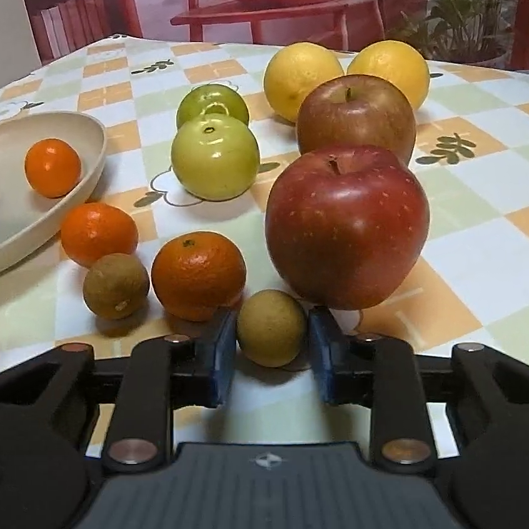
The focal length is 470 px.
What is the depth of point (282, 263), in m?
0.16
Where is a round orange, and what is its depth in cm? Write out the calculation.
Pixel: (200, 271)
Edges: (157, 298), (239, 250)
Size in the image = √((239 − 157)² + (298 − 250)²) = 95 px
True size ≈ 3.8 cm
Depth = focal length × true size / size in the image = 470 × 3.8 / 95 = 18.8 cm
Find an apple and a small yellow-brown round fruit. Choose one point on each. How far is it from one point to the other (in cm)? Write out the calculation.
Apple: at (346, 217), depth ≈ 14.7 cm
Small yellow-brown round fruit: at (272, 319), depth ≈ 14.6 cm
Gap across the image ≈ 4.0 cm
Depth gap = 14.7 − 14.6 = 0.1 cm
Distance = √(gap across the image² + depth gap²) = √(4.0² + 0.1²) = 4.0 cm
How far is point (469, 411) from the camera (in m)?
0.07
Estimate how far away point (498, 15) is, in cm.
103.2
